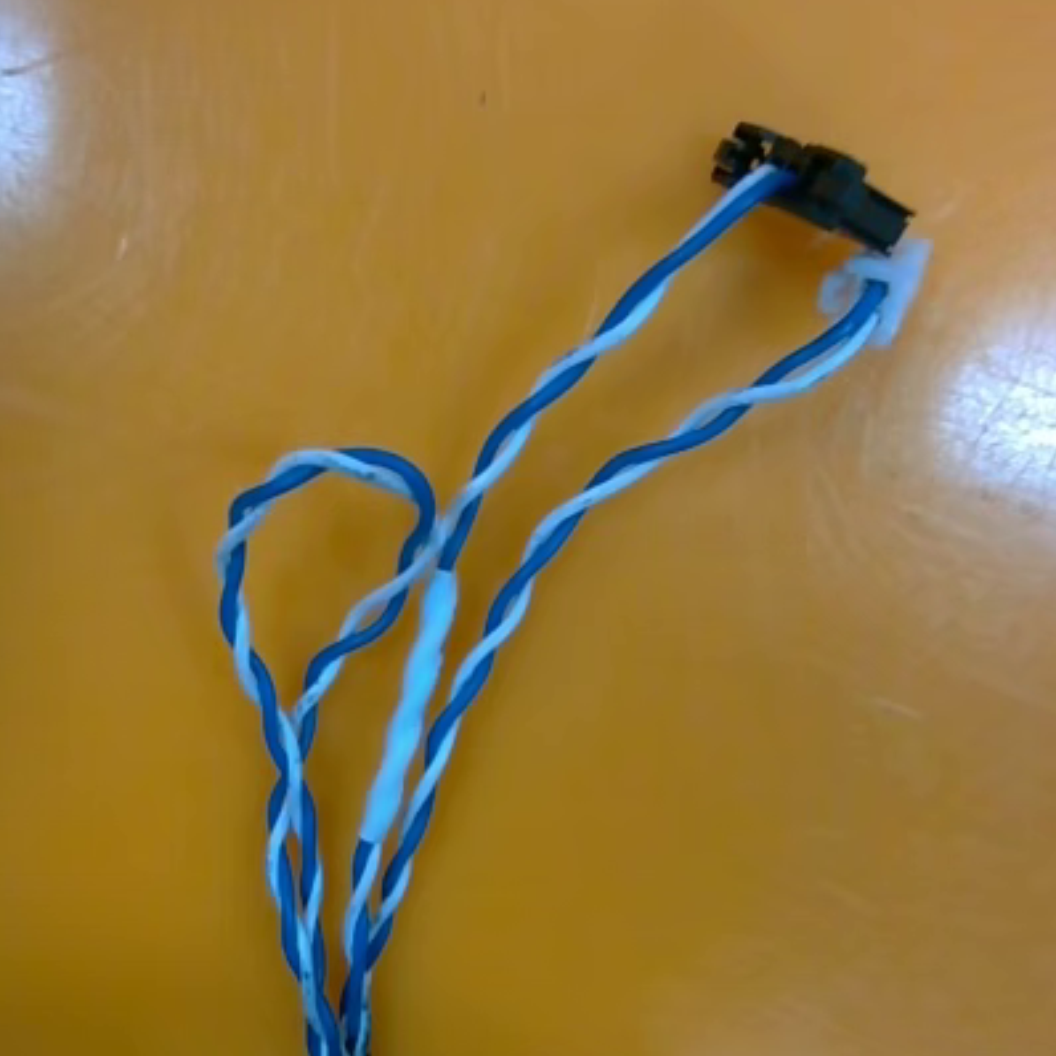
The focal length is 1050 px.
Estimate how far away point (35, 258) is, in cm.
8.2
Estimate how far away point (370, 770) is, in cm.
9.1
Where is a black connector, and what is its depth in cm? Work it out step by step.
Pixel: (807, 176)
Opposite edges: (719, 143), (905, 223)
Size in pixels = √((905 − 719)² + (223 − 143)²) = 202 px
Actual size ≈ 1.4 cm
Distance from the camera = focal length × actual size / size in pixels = 1050 × 1.4 / 202 = 7.3 cm
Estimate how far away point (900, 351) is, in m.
0.082
